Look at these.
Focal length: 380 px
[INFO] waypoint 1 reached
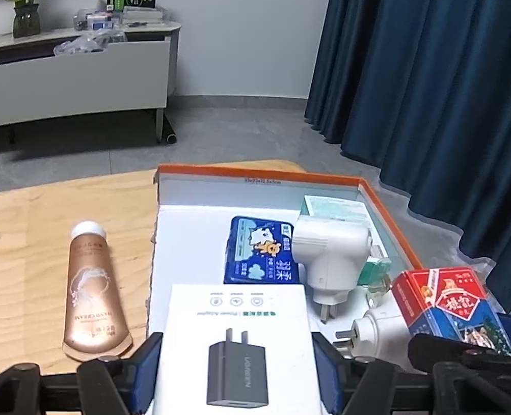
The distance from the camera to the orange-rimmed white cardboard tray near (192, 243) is 360 mm.
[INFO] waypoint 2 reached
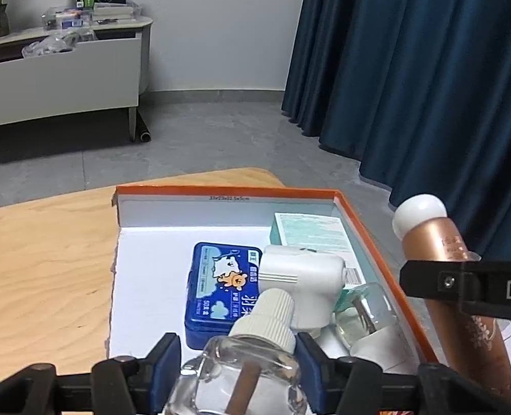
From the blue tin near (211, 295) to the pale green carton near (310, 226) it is 134 mm.
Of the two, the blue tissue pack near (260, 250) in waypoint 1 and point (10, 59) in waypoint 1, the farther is point (10, 59) in waypoint 1.
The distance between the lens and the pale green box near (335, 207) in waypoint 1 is 391 mm.
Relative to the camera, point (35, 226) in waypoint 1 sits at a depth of 350 mm.
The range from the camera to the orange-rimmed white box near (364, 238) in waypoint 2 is 351 mm.
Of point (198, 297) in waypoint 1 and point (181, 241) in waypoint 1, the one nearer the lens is point (198, 297) in waypoint 1.
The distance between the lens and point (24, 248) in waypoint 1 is 321 mm.
